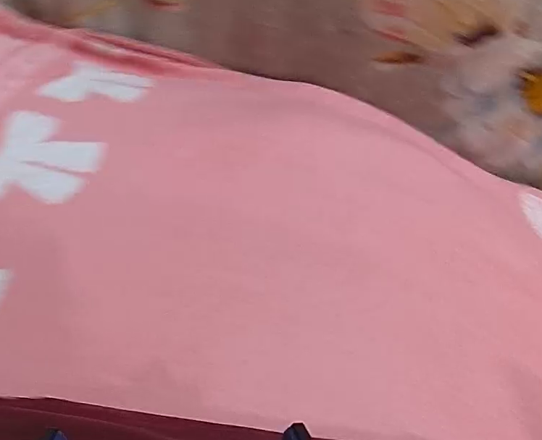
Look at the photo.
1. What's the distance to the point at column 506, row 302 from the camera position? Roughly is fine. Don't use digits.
thirty-four centimetres
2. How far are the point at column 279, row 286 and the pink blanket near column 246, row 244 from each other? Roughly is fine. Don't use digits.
four centimetres
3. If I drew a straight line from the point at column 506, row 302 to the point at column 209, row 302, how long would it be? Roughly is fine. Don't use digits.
twenty-six centimetres
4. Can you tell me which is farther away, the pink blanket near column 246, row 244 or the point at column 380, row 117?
the point at column 380, row 117
